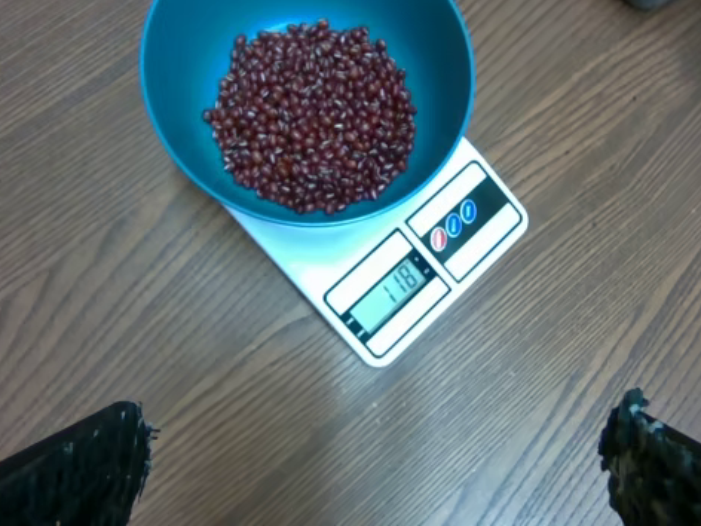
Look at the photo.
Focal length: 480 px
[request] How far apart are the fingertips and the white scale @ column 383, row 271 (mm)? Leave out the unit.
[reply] 220
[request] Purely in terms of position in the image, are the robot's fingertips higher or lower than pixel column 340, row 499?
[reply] higher
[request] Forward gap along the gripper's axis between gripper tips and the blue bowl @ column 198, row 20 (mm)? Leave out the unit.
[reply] 225
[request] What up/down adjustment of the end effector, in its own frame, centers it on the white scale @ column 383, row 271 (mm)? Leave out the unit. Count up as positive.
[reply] -73
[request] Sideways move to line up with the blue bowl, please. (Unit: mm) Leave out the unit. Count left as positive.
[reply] 103
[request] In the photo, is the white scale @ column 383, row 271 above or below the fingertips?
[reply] above
